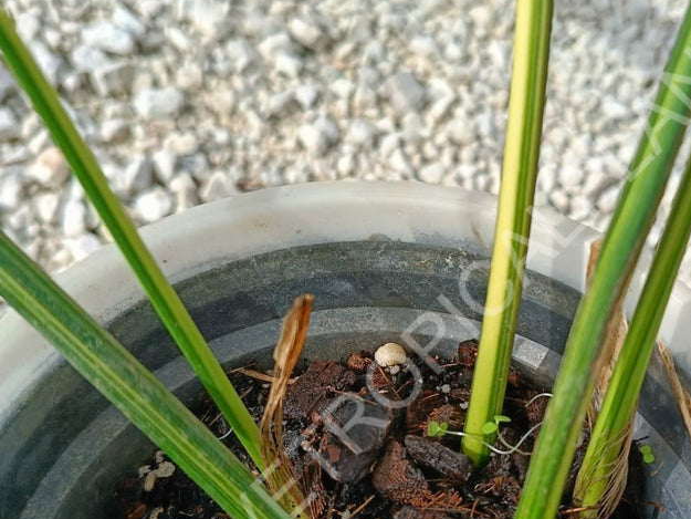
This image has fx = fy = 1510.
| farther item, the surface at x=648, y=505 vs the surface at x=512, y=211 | The surface at x=648, y=505. |
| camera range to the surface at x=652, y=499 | 434 mm. |
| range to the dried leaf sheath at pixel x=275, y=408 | 385 mm. |
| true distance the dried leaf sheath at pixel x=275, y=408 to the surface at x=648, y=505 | 119 mm. |
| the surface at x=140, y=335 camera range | 414 mm. |
